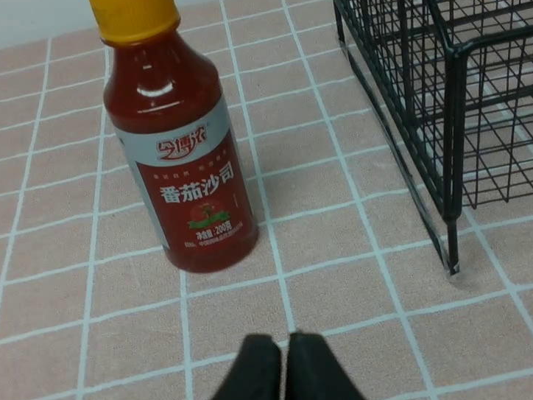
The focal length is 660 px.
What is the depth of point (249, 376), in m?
0.10
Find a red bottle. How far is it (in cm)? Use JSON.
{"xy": [163, 96], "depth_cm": 26.3}
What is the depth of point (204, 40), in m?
0.52
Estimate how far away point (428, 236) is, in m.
0.32
